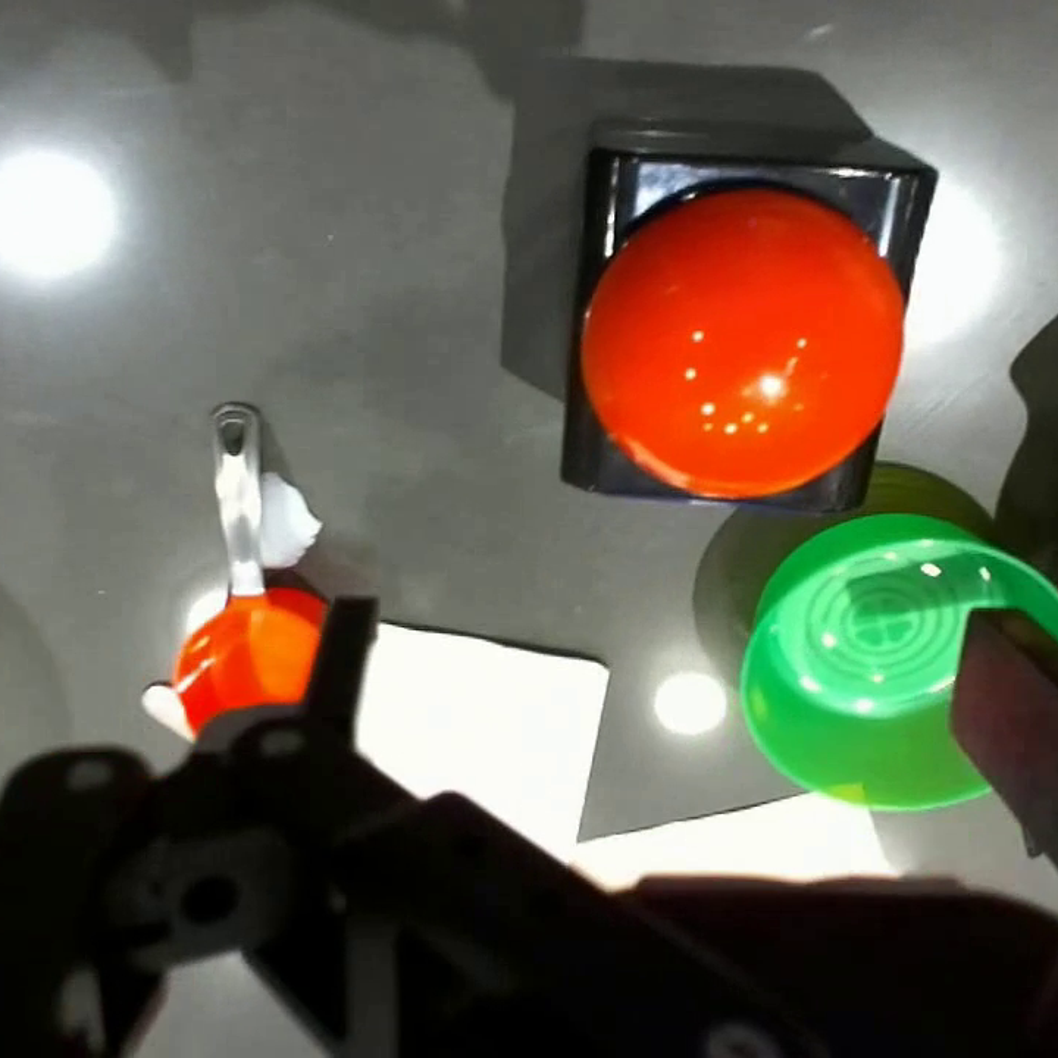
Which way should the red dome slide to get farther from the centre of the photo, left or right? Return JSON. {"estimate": "right"}
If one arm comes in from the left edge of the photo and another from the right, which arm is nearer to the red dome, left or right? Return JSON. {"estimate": "right"}
